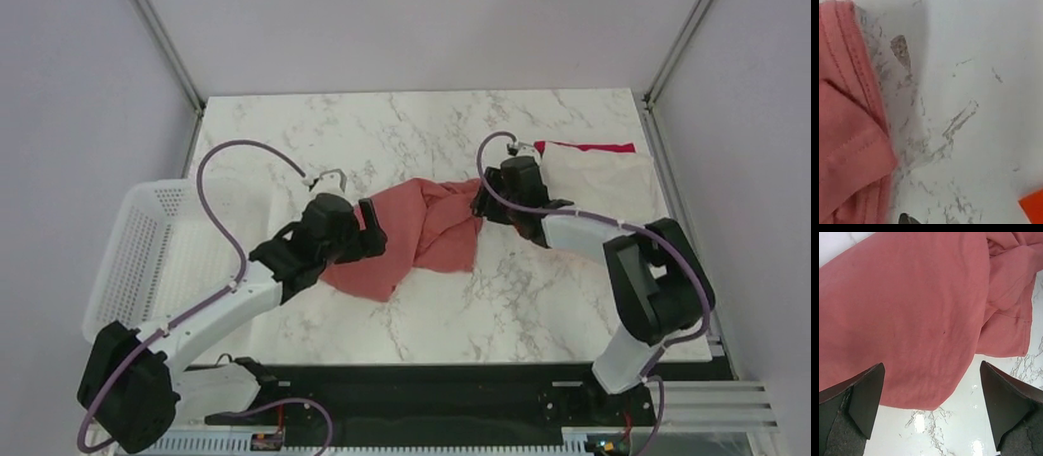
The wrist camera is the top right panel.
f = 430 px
The depth at the spot at pixel <992, 142> is 0.182 metres.
The z-distance from the camera to the spot at pixel <932, 104> is 0.187 metres.
The estimated distance from the spot at pixel <980, 94> to the spot at pixel <1035, 84> is 0.021 metres.
The spot at pixel <980, 94> lies at roughly 0.184 metres from the camera.
